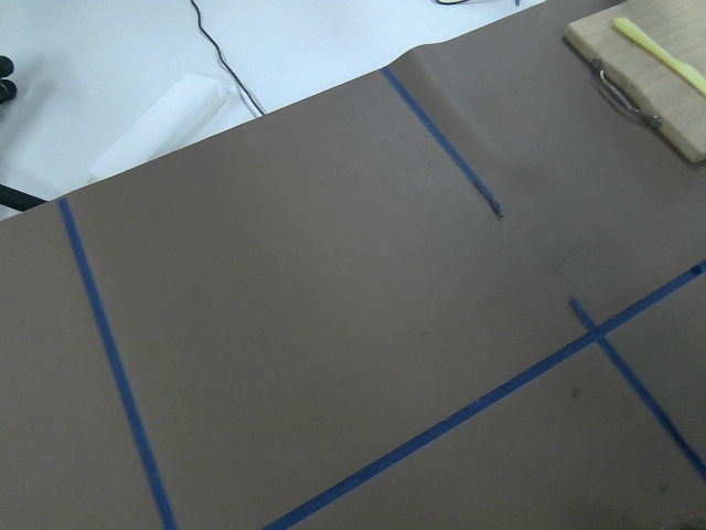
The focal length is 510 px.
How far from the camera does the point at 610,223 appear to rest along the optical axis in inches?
21.25

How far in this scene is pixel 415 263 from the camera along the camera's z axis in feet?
1.70

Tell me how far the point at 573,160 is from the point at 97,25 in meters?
0.76

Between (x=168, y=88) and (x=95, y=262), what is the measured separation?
358mm

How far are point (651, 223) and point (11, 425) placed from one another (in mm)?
644

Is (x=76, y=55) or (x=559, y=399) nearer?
(x=559, y=399)

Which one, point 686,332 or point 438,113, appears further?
point 438,113

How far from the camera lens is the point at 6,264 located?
1.677 feet

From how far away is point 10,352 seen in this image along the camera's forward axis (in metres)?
0.47

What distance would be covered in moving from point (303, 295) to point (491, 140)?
0.28 m

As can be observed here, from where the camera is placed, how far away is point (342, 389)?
0.46 meters

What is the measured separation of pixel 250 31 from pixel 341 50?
15.1 centimetres

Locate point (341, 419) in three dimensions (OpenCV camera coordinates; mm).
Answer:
(-11, 132, 447)

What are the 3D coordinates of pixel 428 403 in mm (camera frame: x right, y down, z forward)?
(66, 120, 453)

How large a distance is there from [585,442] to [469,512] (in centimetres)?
11.8

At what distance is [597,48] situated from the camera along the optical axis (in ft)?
2.08

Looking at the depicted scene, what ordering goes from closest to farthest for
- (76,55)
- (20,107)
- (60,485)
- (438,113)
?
(60,485) → (438,113) → (20,107) → (76,55)

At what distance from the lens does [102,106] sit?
0.74 m

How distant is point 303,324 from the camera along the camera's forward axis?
19.14 inches

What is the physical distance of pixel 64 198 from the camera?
0.55 metres

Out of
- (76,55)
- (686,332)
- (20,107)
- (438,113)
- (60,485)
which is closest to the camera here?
(60,485)

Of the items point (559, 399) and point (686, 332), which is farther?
point (686, 332)

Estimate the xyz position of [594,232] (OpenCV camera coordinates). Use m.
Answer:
(0.251, -0.037, 0.535)
